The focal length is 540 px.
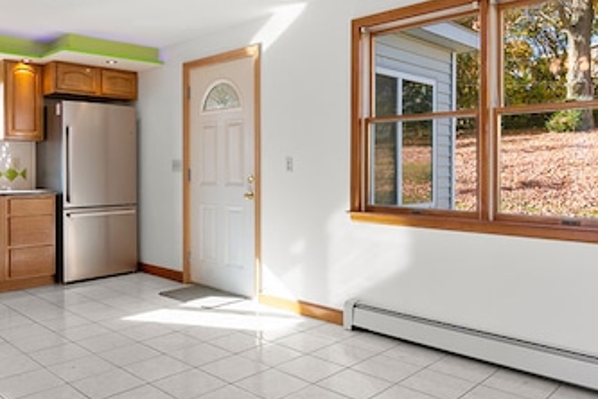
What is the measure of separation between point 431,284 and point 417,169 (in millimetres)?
774

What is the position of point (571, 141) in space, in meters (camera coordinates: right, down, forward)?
(1.48, -0.33, 3.08)

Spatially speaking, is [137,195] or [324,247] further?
[137,195]

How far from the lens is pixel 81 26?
15.0 feet

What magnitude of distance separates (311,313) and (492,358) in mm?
1408

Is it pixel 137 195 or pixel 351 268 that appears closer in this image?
pixel 351 268

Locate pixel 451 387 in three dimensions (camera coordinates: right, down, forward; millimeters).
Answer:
(794, 984, 3011)

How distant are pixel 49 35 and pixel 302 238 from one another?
3.08 m

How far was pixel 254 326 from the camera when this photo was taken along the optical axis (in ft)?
13.2

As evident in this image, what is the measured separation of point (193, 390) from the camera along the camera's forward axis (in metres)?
2.86

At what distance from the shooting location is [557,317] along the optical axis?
307 centimetres

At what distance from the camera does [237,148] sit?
4.78 metres

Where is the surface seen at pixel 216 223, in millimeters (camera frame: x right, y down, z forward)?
(-782, 218, 5039)

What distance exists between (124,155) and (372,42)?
3008mm

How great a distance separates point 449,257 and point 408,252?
285 mm

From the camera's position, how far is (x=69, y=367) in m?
3.12

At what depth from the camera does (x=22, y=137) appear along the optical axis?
5.19 meters

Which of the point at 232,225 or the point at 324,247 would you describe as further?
the point at 232,225

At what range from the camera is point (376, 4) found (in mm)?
3724

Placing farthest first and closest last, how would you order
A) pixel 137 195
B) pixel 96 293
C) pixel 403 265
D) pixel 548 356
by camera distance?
pixel 137 195 → pixel 96 293 → pixel 403 265 → pixel 548 356

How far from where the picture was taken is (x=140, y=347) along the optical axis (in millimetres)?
3478

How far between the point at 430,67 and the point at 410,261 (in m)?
1.31

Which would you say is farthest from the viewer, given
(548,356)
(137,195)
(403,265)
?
(137,195)
